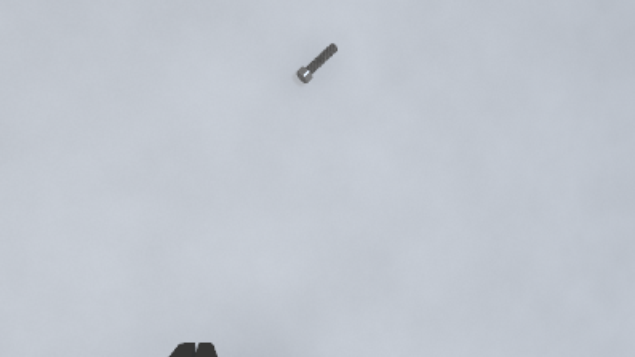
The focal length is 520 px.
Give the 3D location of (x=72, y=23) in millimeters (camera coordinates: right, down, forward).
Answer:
(-90, -57, 190)

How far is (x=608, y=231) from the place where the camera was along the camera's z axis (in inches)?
9.74

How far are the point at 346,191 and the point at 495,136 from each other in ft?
0.240

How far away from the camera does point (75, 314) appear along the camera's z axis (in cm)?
18.4

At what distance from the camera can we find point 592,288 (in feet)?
0.798

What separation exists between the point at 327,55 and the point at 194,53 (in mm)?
52

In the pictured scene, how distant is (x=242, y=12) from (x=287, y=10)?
0.060ft

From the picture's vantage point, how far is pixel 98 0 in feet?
0.633

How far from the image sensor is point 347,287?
0.212m

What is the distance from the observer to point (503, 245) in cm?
23.2

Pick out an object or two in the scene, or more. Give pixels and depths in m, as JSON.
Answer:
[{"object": "bolt", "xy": [315, 64], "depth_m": 0.209}]

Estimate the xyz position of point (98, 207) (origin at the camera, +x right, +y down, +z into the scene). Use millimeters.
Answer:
(-81, 11, 188)

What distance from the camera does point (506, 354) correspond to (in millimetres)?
230

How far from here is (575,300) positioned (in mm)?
241
